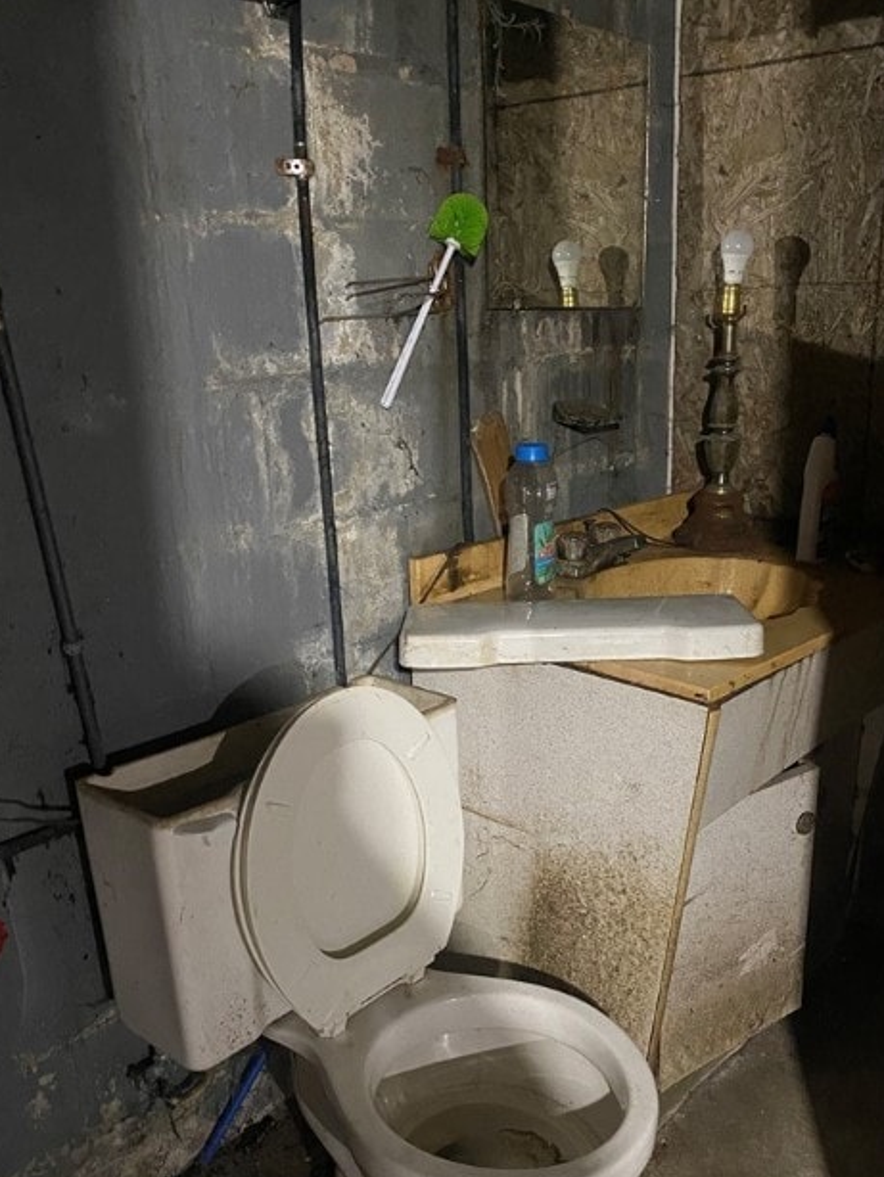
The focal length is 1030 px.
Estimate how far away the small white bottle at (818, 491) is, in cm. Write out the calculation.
Opposite edges: (825, 421), (809, 564)
True size ≈ 26.4 cm
Size in the image = sqrt((825 - 809)^2 + (564 - 421)^2) = 144 px
Distance from the camera = focal length * true size / size in the image = 1030 * 26.4 / 144 = 188.8 cm
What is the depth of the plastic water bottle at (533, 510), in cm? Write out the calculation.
Opposite edges: (530, 440), (530, 599)
True size ≈ 27.3 cm
Size in the image = 599 - 440 = 159 px
Distance from the camera = focal length * true size / size in the image = 1030 * 27.3 / 159 = 176.8 cm
